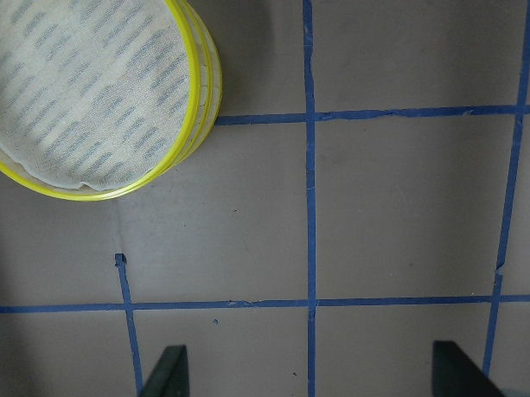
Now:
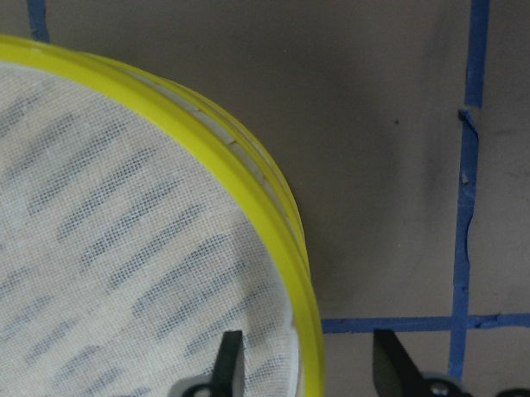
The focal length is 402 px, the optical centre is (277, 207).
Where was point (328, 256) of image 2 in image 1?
[235, 77]
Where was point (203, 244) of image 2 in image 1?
[155, 33]
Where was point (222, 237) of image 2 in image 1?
[162, 29]
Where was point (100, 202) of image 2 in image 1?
[111, 14]
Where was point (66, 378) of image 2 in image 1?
[97, 102]
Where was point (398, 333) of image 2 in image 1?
[276, 123]
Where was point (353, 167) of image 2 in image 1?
[245, 23]
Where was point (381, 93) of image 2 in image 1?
out of view
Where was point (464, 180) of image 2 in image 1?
[306, 30]
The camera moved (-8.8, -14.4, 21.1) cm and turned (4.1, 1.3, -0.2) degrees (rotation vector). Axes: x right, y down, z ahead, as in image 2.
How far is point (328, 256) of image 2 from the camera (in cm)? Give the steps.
Match in image 1: (235, 77)
Lens distortion: small
Without the rotation = (235, 77) rotated by (-4.1, -1.3, 0.2) degrees = (227, 108)
Shift in y = 108 − 256 = -148 px
Pixels from centre = 108 − 207 = -99 px
Depth = (focal length × move down − pixels from centre × move ahead) / shift = (402 × (-14.4) − (-99) × 21.1) / (-148) = (-5788.8 − (-2088.9)) / (-148) = -3699.9 / (-148) = 25.0 cm
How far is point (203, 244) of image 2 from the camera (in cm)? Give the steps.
Match in image 1: (155, 33)
Lens distortion: small
Without the rotation = (155, 33) rotated by (-4.1, -1.3, 0.2) degrees = (149, 65)
Shift in y = 65 − 244 = -179 px
Pixels from centre = 65 − 207 = -142 px
Depth = (focal length × move down − pixels from centre × move ahead) / shift = (402 × (-14.4) − (-142) × 21.1) / (-179) = (-5788.8 − (-2996.2)) / (-179) = -2792.6 / (-179) = 15.6 cm
